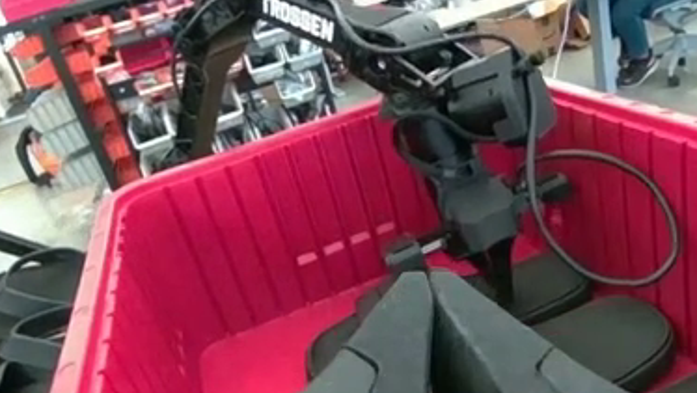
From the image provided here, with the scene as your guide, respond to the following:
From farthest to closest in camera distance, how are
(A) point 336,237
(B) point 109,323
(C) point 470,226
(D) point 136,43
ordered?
1. (D) point 136,43
2. (A) point 336,237
3. (C) point 470,226
4. (B) point 109,323

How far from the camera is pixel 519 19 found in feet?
11.559

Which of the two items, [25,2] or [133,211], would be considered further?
[25,2]

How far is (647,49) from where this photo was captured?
128.57 inches

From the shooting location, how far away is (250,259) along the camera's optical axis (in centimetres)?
63.1

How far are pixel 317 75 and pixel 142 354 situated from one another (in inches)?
85.61

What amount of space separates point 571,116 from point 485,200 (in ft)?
0.317

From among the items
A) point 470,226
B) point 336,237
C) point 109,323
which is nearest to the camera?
point 109,323

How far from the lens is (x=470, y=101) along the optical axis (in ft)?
1.581

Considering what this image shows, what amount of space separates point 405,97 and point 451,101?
45 mm

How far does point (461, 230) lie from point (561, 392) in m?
0.456

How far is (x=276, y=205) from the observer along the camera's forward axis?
2.046 feet

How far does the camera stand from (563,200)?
53.5cm

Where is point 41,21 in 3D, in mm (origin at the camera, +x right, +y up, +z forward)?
(-1273, 729, 2509)

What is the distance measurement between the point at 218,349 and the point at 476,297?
1.888 ft

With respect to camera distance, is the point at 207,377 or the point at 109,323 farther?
the point at 207,377

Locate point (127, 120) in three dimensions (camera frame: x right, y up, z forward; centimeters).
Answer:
(-91.7, 31.9, 251.6)

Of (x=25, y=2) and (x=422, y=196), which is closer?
(x=422, y=196)

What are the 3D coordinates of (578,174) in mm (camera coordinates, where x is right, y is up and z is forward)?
(194, 19, 497)

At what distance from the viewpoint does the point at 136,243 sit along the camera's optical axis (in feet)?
1.804

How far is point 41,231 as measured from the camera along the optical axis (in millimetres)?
3461

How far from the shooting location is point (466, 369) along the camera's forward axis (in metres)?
0.076

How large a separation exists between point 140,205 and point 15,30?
244.0 cm
